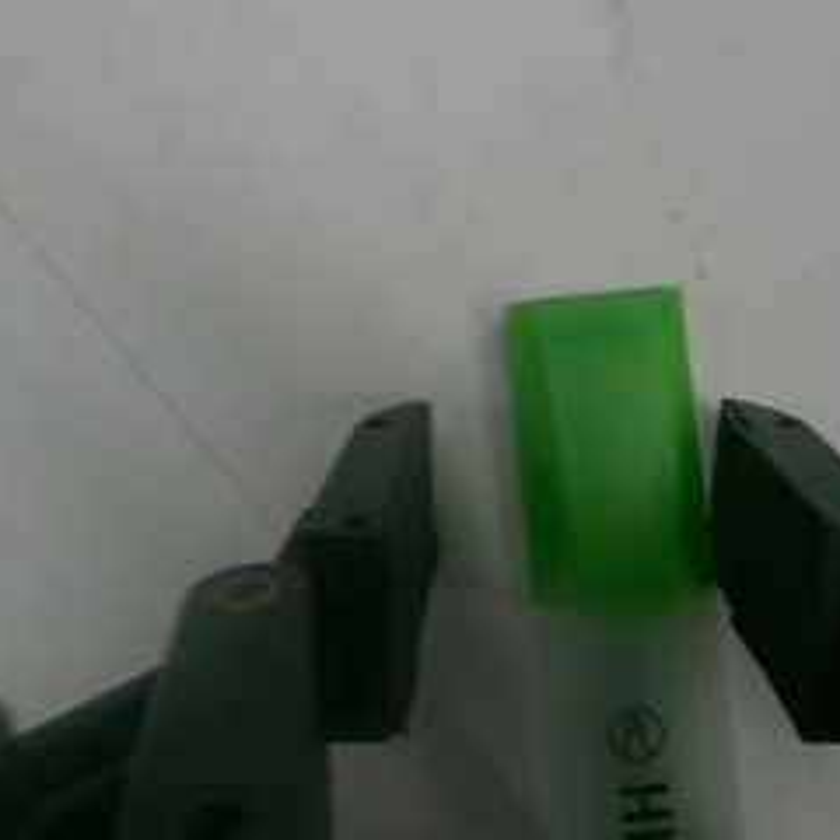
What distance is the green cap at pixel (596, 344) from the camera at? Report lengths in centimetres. ~9.5 cm
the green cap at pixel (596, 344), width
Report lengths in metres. ~0.022 m
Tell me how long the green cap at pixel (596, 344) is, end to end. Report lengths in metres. ~0.041 m
